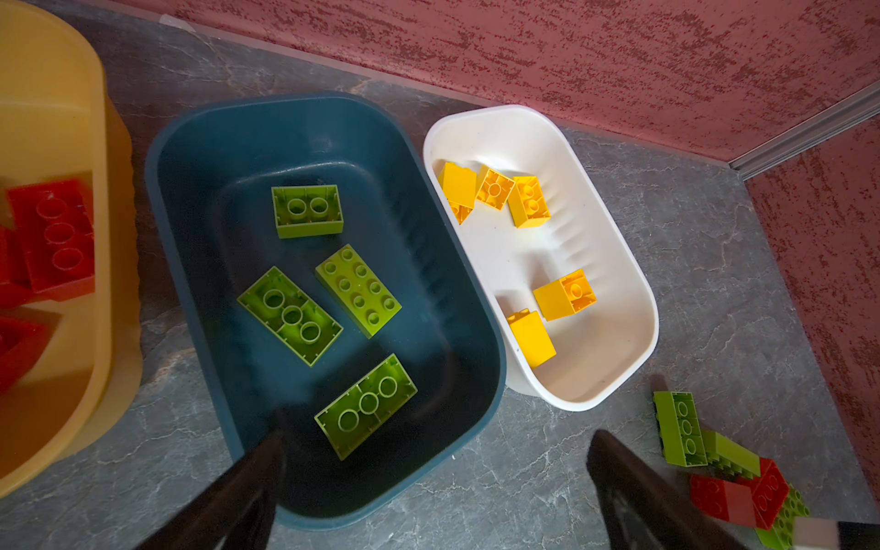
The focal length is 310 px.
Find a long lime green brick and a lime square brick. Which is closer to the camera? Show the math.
Long lime green brick: pixel (362, 409), depth ≈ 21.0 cm
Lime square brick: pixel (346, 277), depth ≈ 23.5 cm
Depths: 21.0 < 23.5
Closer: long lime green brick
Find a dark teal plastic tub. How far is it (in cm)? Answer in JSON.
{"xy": [239, 147], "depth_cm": 22.3}
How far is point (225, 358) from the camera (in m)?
0.172
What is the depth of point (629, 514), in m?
0.078
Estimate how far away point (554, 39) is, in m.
0.343
